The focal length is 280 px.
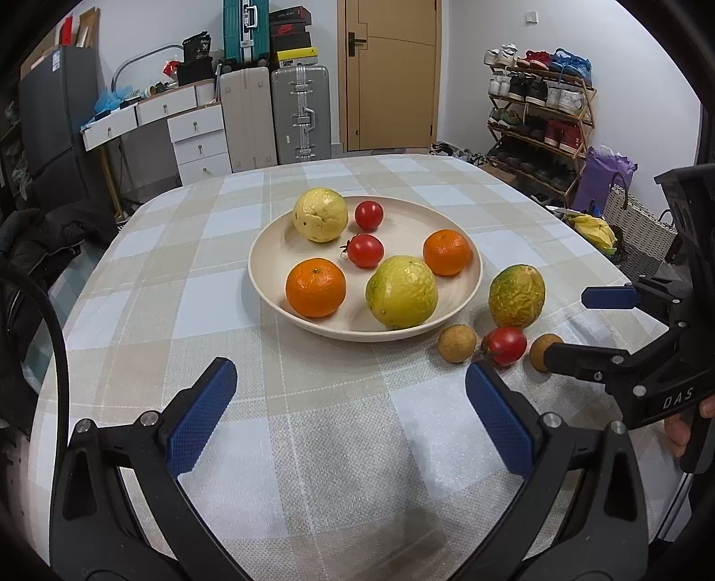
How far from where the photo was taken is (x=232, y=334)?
0.700ft

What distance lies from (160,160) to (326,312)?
2388 millimetres

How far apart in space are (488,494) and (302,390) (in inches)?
5.70

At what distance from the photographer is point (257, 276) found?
0.762 ft

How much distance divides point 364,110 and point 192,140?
4.990 ft

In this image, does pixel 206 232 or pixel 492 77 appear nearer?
pixel 206 232

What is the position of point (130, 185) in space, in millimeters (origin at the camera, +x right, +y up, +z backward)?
(-1945, 838, -1731)

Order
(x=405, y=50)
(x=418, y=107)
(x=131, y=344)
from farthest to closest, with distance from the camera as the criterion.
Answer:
(x=418, y=107), (x=405, y=50), (x=131, y=344)

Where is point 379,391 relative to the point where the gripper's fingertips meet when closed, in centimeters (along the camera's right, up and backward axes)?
(2.0, -4.2, -4.7)

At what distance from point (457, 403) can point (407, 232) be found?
0.212 meters

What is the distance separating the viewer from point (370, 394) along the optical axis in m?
0.175

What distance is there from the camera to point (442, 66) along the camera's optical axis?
1.991 m

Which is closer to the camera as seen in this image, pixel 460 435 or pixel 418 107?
pixel 460 435

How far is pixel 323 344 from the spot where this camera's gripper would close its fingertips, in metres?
0.082

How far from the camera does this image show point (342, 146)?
93.37 inches

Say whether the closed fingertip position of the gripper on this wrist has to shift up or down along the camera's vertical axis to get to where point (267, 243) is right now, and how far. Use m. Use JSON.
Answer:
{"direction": "up", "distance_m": 0.073}

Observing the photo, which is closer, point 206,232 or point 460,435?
point 460,435

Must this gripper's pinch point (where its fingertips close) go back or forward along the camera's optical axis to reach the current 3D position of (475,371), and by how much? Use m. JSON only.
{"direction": "back", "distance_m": 0.028}

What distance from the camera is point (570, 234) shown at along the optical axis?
0.356 m

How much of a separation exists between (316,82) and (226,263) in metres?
1.773

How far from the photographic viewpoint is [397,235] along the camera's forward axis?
0.320m

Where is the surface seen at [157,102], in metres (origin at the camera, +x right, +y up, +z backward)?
(-1.299, 1.196, -1.203)

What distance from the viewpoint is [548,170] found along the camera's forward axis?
1362 mm

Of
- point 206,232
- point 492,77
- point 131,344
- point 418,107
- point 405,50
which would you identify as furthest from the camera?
point 418,107

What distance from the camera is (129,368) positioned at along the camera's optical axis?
175 mm

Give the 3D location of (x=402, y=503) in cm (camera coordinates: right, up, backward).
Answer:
(3.0, -12.8, -11.6)

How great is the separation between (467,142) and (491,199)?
7.499ft
